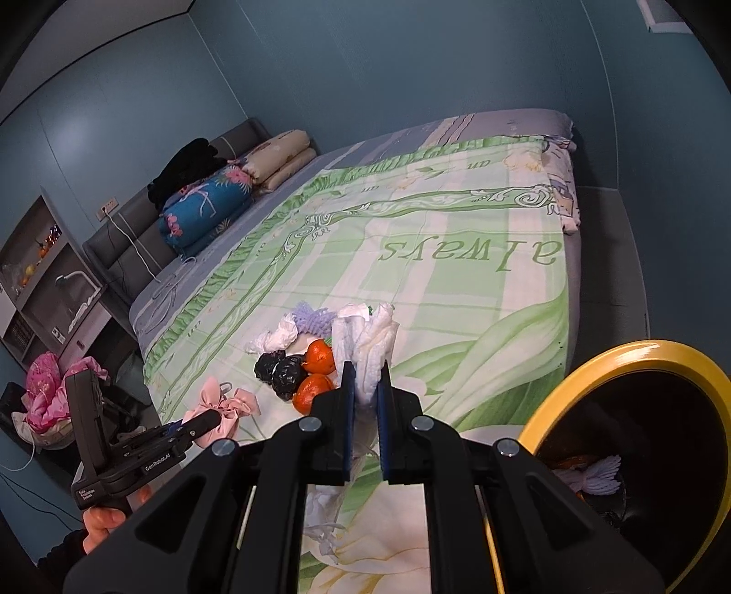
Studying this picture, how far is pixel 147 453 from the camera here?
0.141 m

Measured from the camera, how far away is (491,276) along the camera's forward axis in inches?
15.25

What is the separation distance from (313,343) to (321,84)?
1.960 meters

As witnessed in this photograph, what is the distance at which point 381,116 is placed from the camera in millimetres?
1570

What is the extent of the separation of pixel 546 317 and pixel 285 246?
717 millimetres

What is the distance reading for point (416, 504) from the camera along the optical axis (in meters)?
0.215

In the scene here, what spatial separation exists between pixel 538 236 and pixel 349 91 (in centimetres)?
174.0

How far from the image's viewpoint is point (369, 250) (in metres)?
0.591

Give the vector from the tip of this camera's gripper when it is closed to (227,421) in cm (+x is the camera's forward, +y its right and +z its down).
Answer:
(11.0, -14.0, 8.9)

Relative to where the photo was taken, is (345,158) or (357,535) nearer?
(357,535)

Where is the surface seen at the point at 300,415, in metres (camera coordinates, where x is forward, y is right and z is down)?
(0.359, -0.090, 0.164)

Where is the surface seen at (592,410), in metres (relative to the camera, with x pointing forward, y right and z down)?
(0.177, 0.207, 0.104)

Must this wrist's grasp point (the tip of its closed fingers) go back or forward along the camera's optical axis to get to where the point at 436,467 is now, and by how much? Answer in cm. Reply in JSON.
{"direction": "back", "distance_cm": 7.0}

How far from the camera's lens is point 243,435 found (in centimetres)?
36.5

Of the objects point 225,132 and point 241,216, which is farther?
point 225,132

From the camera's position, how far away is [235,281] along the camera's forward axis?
33.17 inches

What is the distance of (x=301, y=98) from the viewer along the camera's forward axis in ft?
5.652

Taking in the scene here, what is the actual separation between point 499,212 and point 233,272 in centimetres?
85.3

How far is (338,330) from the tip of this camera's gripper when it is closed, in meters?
0.025

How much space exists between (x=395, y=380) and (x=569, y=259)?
0.326 metres

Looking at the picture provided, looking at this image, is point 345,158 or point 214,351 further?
point 345,158

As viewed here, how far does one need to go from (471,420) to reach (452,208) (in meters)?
0.446

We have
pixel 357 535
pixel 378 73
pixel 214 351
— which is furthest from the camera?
pixel 378 73

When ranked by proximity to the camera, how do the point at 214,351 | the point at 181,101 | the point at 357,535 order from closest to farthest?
the point at 357,535 < the point at 214,351 < the point at 181,101

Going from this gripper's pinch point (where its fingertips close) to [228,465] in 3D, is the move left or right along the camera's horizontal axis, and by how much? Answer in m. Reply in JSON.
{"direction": "left", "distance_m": 0.036}

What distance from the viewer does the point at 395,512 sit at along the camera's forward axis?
215mm

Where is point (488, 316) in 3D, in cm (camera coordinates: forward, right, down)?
(34.3, 16.2, 2.5)
